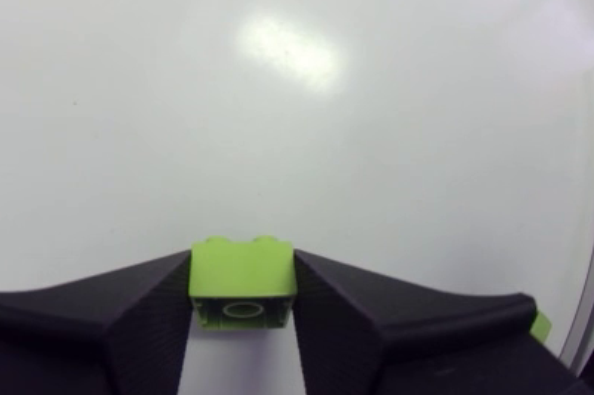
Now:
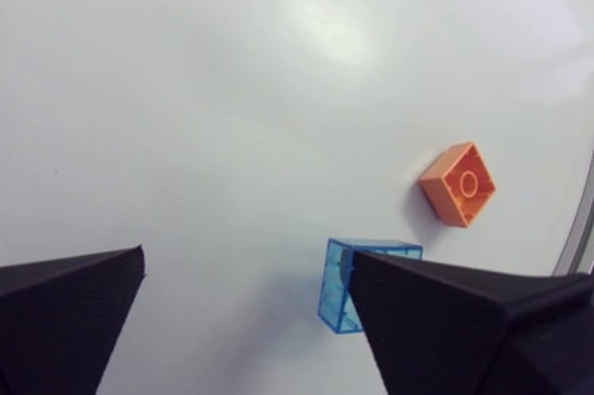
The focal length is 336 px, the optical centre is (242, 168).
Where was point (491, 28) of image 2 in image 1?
[456, 143]
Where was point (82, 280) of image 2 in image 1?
on the gripper
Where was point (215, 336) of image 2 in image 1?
out of view
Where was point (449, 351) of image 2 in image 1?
on the gripper
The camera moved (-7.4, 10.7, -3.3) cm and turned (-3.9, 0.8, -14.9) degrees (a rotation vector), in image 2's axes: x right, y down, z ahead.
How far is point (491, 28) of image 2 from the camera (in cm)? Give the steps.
In image 1: (456, 143)
Lens distortion: too large to triangulate
Depth ≈ 17.8 cm
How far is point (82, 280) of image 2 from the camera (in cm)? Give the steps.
In image 1: it moves with the camera, so can't triangulate
Depth ≈ 6.7 cm
